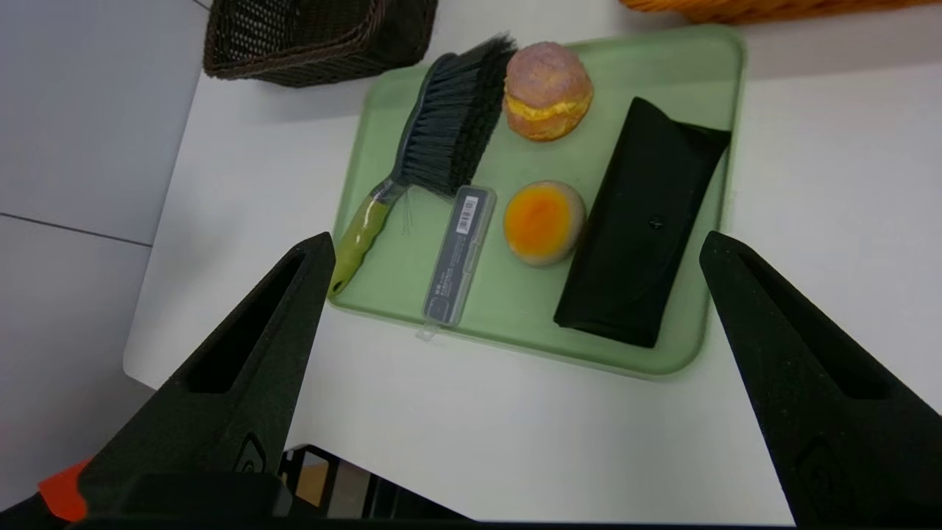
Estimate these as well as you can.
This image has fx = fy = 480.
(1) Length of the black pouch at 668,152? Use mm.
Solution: About 160 mm
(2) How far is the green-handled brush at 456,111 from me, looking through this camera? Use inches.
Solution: About 16.3 in
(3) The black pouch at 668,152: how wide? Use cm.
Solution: About 6.7 cm
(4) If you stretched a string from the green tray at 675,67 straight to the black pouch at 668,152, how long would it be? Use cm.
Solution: About 9.1 cm
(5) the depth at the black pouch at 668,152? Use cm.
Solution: About 33.0 cm
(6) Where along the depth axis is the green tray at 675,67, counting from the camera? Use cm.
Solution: About 37.3 cm
